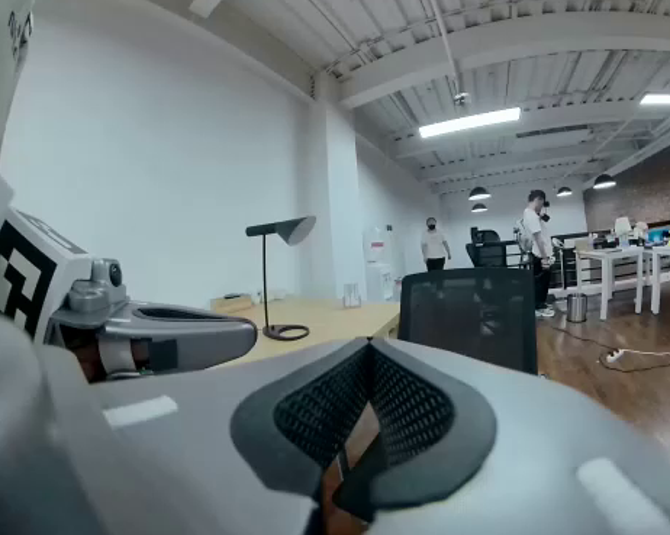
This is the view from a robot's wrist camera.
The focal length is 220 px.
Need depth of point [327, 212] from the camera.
approximately 194 cm
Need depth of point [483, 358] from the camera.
approximately 60 cm
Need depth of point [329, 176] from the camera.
approximately 192 cm
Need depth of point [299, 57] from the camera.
approximately 165 cm
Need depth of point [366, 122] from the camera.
approximately 289 cm
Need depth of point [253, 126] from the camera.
approximately 153 cm
